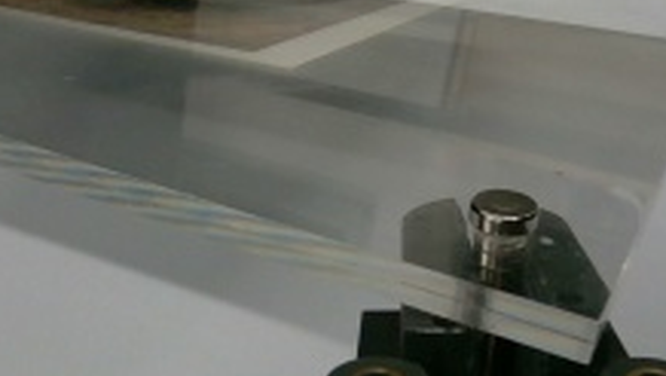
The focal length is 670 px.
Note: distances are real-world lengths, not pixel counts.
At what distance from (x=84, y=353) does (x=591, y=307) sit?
0.499 feet

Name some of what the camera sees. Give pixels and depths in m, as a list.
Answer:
- round cap (502, 224): 0.081 m

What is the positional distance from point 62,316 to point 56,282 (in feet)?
0.05

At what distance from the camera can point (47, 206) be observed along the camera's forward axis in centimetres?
23.6

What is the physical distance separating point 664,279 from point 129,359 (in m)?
0.14

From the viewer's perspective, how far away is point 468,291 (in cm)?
7.6

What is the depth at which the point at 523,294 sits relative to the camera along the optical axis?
76 millimetres

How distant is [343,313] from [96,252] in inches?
3.35

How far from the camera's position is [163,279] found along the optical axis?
0.657 feet

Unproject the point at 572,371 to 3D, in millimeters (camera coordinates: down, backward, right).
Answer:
(21, -72, 28)

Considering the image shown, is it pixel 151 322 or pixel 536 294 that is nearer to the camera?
pixel 536 294

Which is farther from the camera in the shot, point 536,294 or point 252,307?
point 252,307

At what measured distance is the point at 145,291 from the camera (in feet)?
0.65

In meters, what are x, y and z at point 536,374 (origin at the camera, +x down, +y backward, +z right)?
(0.022, -0.074, 0.024)

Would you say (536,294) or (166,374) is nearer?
(536,294)

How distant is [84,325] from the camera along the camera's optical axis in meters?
0.19

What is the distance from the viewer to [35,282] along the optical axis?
0.690 ft

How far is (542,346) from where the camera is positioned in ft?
0.23
